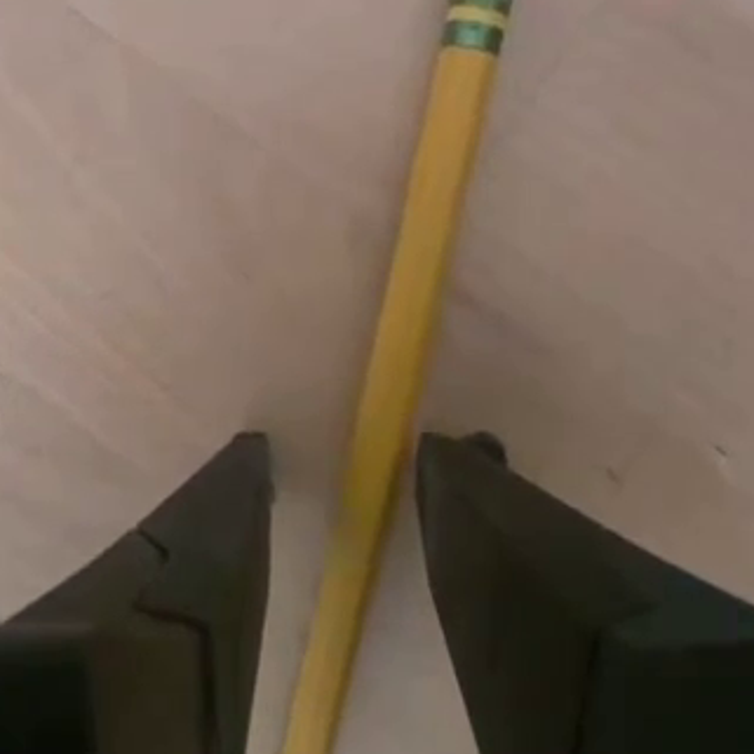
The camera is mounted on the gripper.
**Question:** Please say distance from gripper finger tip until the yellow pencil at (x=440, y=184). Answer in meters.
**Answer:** Around 0.042 meters, I'd say.

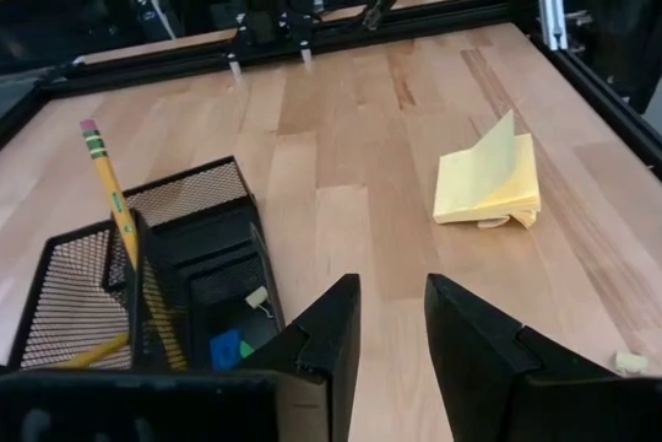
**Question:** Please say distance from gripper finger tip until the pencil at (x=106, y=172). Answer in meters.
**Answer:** Around 0.178 meters, I'd say.

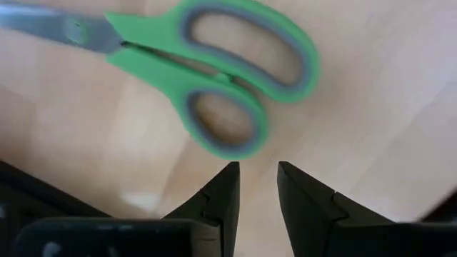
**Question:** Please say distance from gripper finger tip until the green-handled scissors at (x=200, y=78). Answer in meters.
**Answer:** Around 0.053 meters, I'd say.

